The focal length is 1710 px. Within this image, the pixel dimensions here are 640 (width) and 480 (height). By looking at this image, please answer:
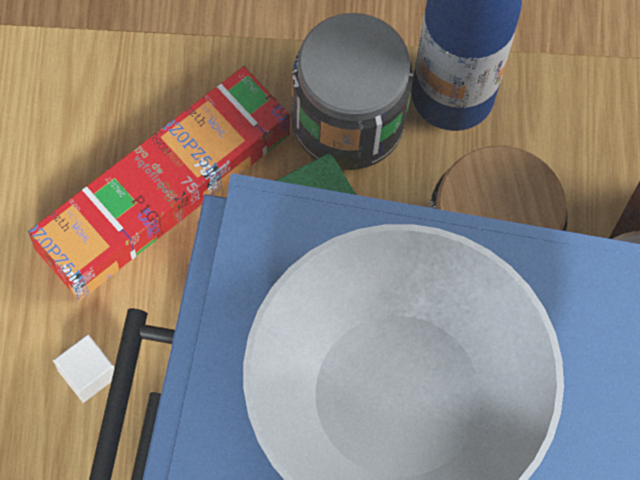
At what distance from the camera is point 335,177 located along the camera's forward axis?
45.44 inches

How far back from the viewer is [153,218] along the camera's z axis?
1133 millimetres

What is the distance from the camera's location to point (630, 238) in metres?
1.059

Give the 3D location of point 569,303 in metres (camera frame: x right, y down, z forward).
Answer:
(0.117, 0.030, 0.800)

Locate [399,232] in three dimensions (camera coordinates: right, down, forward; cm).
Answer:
(3.6, -0.3, 76.9)

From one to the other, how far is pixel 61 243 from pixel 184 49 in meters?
0.182

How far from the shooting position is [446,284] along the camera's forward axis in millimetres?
783

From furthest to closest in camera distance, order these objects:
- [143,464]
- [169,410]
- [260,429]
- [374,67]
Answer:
1. [374,67]
2. [143,464]
3. [169,410]
4. [260,429]

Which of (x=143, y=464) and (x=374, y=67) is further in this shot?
(x=374, y=67)

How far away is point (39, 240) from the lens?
112.6 centimetres

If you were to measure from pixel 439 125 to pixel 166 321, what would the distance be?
23.6 cm

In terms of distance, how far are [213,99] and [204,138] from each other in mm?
30

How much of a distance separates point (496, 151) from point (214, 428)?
1.243 ft

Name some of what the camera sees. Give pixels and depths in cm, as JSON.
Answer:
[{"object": "box", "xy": [160, 182], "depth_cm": 114.2}, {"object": "jar", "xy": [351, 90], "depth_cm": 110.5}]

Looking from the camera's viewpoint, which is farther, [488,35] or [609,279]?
[488,35]

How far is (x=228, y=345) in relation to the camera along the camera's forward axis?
78.9 centimetres

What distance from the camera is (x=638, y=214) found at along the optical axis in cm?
109.3

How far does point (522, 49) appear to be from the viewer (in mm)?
2026
